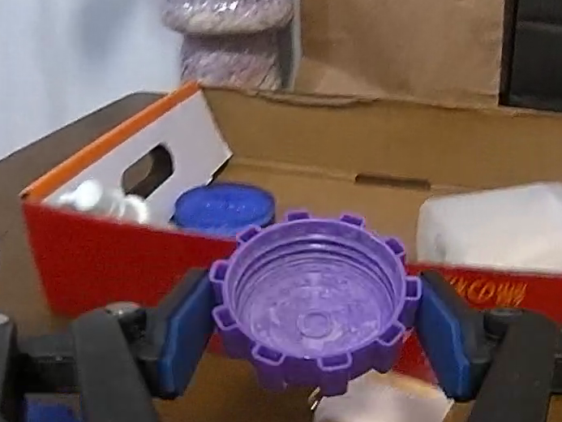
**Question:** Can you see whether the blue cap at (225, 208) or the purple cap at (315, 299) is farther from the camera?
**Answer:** The blue cap

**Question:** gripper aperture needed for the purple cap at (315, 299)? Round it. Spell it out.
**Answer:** Two inches

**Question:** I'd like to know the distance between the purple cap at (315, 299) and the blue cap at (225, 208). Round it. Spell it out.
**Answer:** Ten inches

